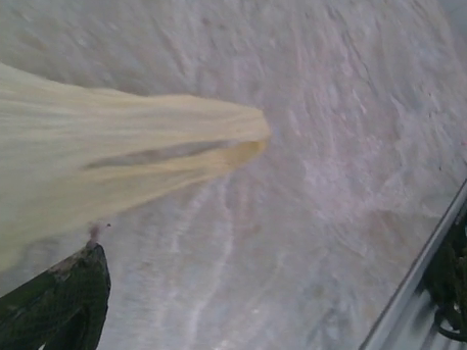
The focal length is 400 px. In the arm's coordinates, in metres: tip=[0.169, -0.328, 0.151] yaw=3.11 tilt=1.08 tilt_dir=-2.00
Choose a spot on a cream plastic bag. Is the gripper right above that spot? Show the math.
Cream plastic bag: pixel (32, 135)
Going straight down, the gripper lands at: (120, 300)
Gap right in the picture ≈ -0.057 m
Gap up in the picture ≈ 0.074 m
Picture right, in the arm's axes = (cos(yaw), sin(yaw)) = (cos(3.11), sin(3.11)) = (-1.000, 0.032)
Picture up, in the arm's axes = (-sin(yaw), cos(yaw)) = (-0.032, -1.000)
Move = gap right × picture right + gap up × picture up = -0.057 × (-1.000, 0.032) + 0.074 × (-0.032, -1.000) = (0.055, -0.076) m
New position = tip + move = (0.169, -0.328) + (0.055, -0.076) = (0.224, -0.404) m
Distance to move = √(0.055² + (-0.076)²) = 0.094 m
Lined up (within 0.02 m)? 0.094 ≥ 0.02, so no
